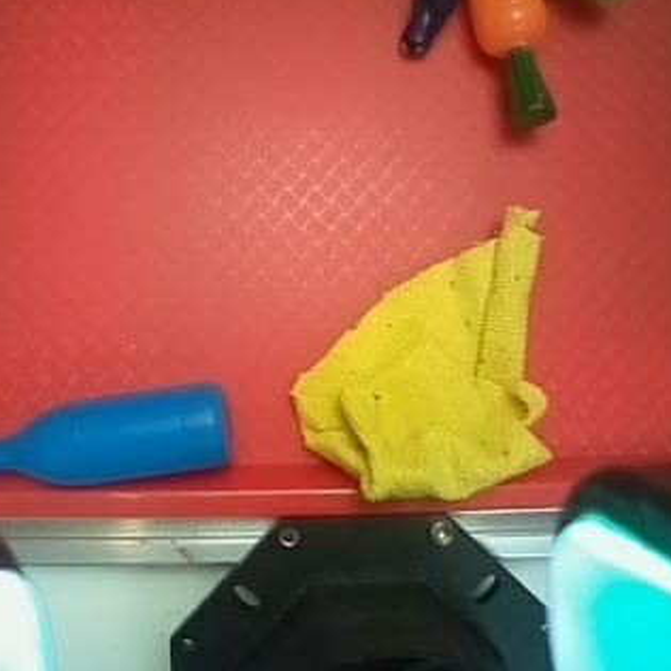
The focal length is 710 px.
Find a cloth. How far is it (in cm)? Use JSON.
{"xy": [422, 405], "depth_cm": 27.7}
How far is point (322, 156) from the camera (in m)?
0.301
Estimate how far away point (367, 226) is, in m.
0.299
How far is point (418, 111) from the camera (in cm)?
30.3
